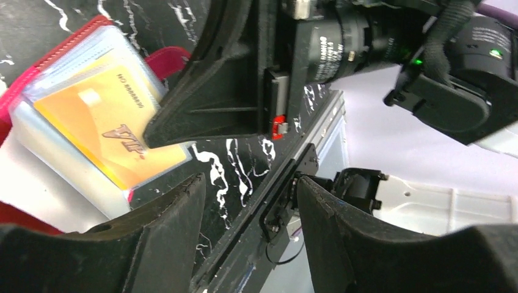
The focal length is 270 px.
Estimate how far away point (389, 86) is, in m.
0.55
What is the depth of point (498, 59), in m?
0.15
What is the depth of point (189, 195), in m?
0.11
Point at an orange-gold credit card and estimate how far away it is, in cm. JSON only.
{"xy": [99, 111], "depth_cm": 16.2}
